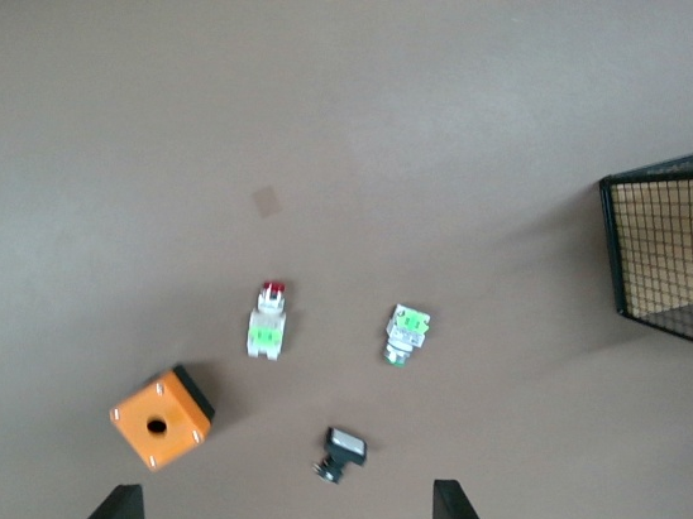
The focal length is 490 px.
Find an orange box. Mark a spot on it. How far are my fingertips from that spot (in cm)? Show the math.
Where the fingertips would meet: at (291, 493), depth ≈ 16.4 cm
Orange box: at (165, 419), depth ≈ 51.0 cm
Forward = object depth - fingertip depth = 51.0 - 16.4 = 34.6 cm
Right of the fingertips ≈ -15.4 cm
Down from the fingertips ≈ 5.4 cm
Straight-line distance = √(forward² + right² + down²) = √(34.6² + (-15.4)² + 5.4²) = 38.3 cm
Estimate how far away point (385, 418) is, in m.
0.581
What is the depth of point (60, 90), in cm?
49.8
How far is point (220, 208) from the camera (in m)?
0.525
